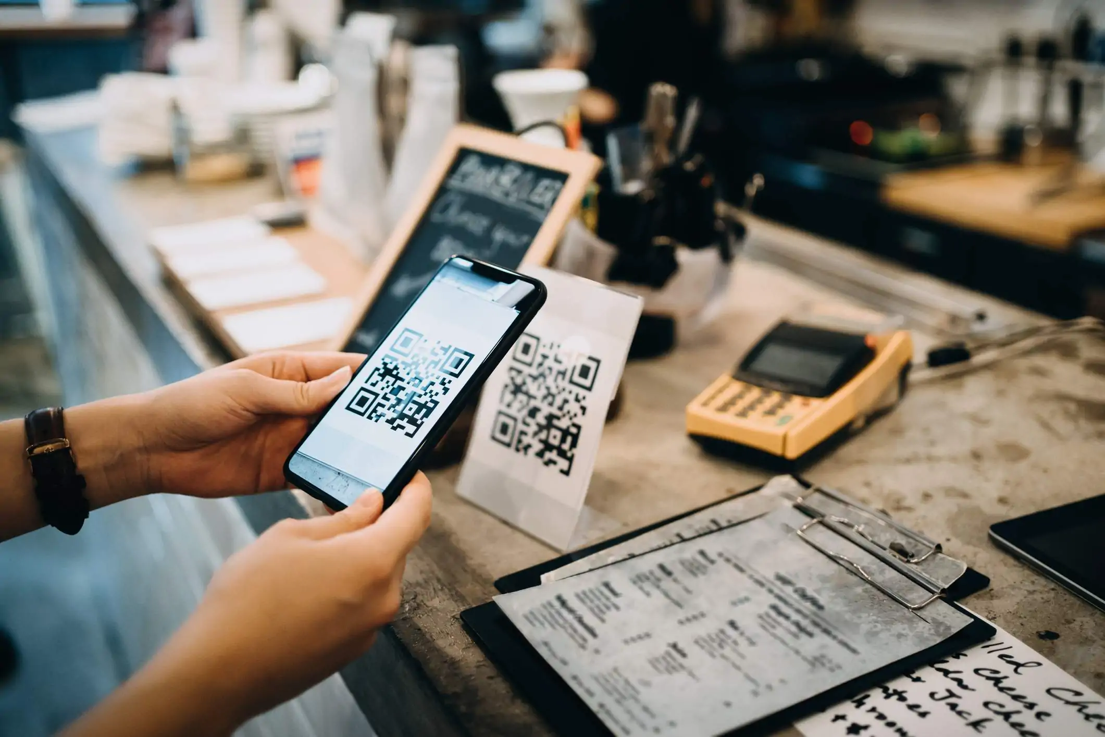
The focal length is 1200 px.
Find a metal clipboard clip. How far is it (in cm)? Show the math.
Pixel: (873, 545)
Edges: (787, 494), (945, 589)
Apparent size = sqrt((945 - 787)**2 + (589 - 494)**2) = 184 px
True size ~ 10.0 cm
Distance from the camera = focal length * true size / apparent size = 1200 * 10.0 / 184 = 65.2 cm
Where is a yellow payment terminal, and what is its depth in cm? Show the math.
Pixel: (801, 390)
Edges: (688, 430), (911, 351)
Apparent size = sqrt((911 - 688)**2 + (430 - 351)**2) = 237 px
True size ~ 15.4 cm
Distance from the camera = focal length * true size / apparent size = 1200 * 15.4 / 237 = 78.0 cm
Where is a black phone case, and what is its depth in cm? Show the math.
Pixel: (448, 413)
Edges: (322, 502), (543, 285)
Apparent size = sqrt((543 - 322)**2 + (502 - 285)**2) = 310 px
True size ~ 16.4 cm
Distance from the camera = focal length * true size / apparent size = 1200 * 16.4 / 310 = 63.5 cm
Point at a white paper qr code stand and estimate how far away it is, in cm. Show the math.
Pixel: (551, 412)
Edges: (518, 527), (587, 280)
Apparent size = sqrt((587 - 518)**2 + (527 - 280)**2) = 256 px
True size ~ 15.2 cm
Distance from the camera = focal length * true size / apparent size = 1200 * 15.2 / 256 = 71.2 cm
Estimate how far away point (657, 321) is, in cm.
90.8
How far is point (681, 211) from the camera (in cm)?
88.2
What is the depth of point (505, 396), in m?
0.732
